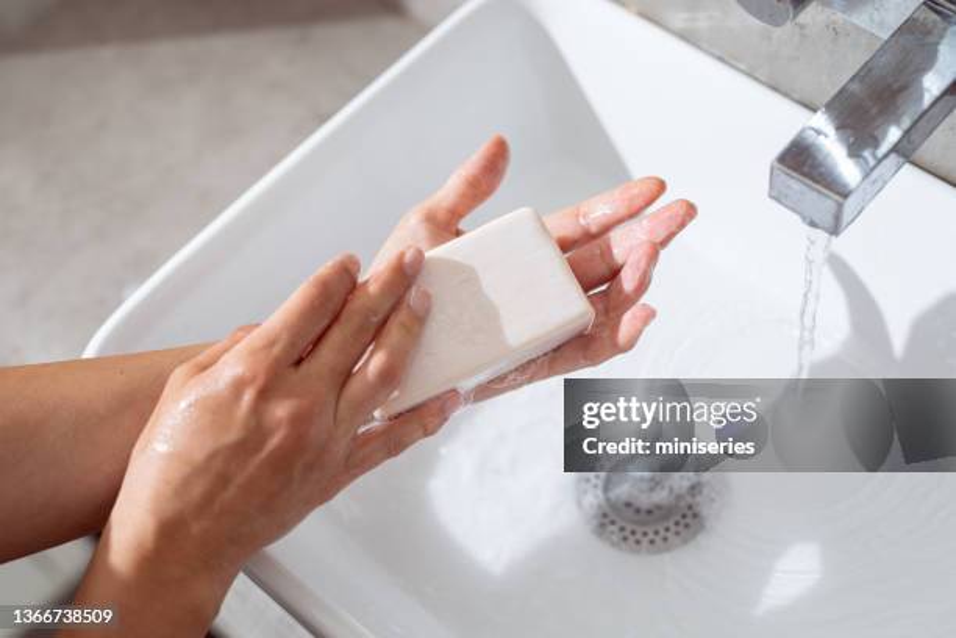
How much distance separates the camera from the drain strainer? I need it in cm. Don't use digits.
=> eighty-four centimetres
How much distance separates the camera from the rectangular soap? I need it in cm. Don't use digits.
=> seventy-six centimetres
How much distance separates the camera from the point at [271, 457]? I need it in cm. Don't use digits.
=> seventy-three centimetres
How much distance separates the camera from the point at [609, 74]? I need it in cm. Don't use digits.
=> ninety centimetres
